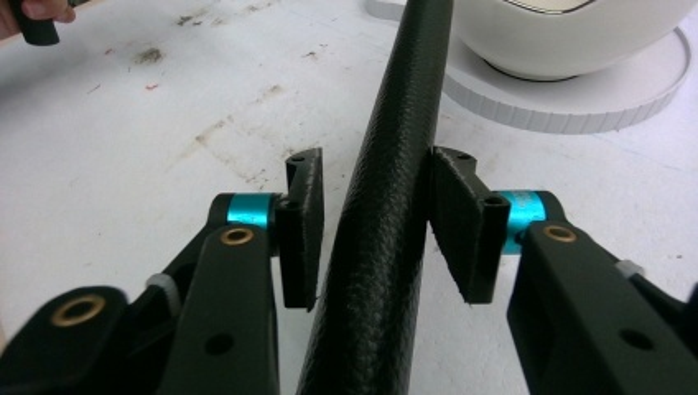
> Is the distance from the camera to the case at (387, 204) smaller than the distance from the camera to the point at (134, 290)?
yes
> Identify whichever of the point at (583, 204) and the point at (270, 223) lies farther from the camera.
the point at (583, 204)
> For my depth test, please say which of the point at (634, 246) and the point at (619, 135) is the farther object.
the point at (619, 135)
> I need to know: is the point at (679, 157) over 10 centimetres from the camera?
yes
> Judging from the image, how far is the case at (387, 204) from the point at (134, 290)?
15.5 centimetres
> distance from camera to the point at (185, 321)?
5.3 centimetres
